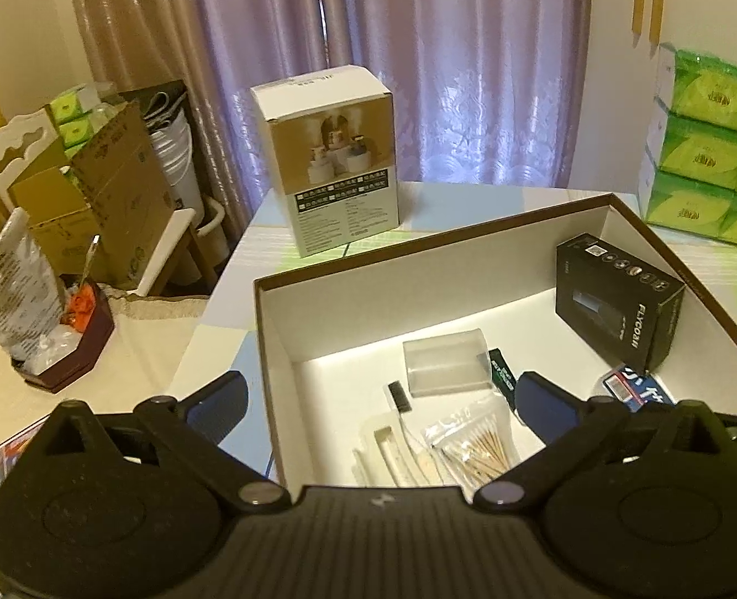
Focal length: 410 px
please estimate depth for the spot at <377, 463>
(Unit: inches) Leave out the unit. 12.5
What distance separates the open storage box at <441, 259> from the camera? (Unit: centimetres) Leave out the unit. 34.1
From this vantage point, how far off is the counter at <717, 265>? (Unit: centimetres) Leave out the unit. 40.8
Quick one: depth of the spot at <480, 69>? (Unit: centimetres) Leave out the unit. 113.7
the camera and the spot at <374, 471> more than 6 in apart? Yes.
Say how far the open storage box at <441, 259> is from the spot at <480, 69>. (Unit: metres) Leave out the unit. 1.101
